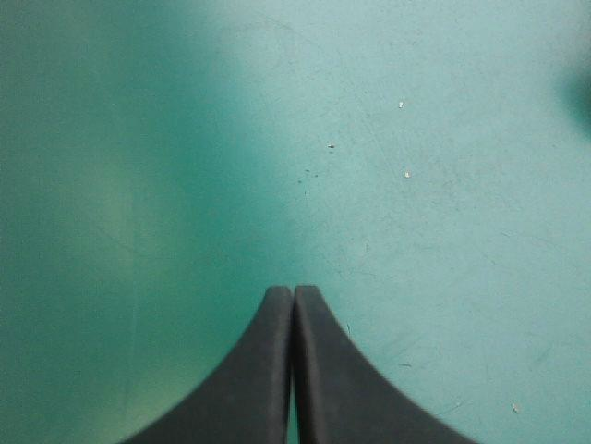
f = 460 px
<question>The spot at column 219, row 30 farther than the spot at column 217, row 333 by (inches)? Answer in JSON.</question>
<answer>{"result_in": 4.6}</answer>
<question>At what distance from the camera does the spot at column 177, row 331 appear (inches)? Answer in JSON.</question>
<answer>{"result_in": 15.2}</answer>
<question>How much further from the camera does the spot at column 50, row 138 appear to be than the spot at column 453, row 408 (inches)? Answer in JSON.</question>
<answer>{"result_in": 5.6}</answer>
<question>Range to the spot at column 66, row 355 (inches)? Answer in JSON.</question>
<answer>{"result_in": 15.4}</answer>
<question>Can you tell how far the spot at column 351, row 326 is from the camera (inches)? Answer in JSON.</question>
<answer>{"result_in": 14.4}</answer>
